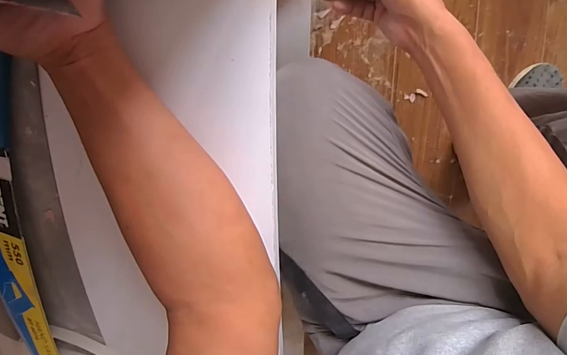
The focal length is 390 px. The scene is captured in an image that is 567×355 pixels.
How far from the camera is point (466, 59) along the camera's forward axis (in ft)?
1.049

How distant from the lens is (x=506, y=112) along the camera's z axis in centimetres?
30.1

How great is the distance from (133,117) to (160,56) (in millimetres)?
56

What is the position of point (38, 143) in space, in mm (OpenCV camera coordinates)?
(-253, -37, 344)

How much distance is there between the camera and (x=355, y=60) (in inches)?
26.90

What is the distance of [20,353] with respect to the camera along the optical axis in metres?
0.534

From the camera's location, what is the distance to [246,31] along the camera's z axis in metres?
0.276

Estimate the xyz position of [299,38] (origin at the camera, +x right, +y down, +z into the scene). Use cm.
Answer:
(2.3, -21.9, 58.9)

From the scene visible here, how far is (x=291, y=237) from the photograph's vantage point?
45.4 cm

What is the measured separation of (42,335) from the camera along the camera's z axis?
0.451m

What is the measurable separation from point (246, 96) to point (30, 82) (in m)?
0.222

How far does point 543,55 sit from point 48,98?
0.808m

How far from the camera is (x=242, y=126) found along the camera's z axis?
0.307 m

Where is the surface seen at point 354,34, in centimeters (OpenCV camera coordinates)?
(12.5, -26.0, 66.3)

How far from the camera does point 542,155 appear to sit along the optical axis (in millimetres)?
283
